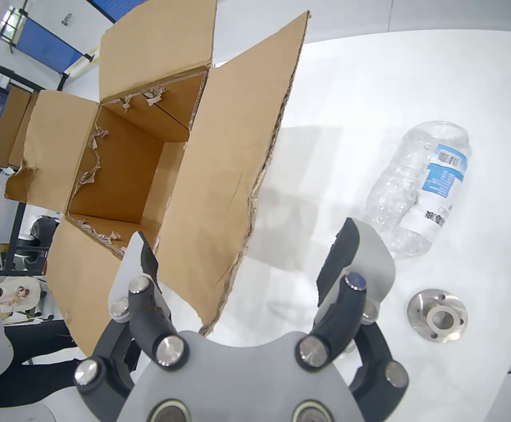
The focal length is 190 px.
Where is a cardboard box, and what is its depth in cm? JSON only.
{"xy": [114, 164], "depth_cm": 40.5}
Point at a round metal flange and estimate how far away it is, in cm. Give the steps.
Location: (437, 315)
Edges: (437, 289), (437, 342)
Size in pixels = 342 - 289 = 53 px
True size ≈ 5.6 cm
Depth = focal length × true size / size in pixels = 190 × 5.6 / 53 = 20.1 cm
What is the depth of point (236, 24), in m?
1.499
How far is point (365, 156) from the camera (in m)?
0.266
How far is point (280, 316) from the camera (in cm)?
28.7
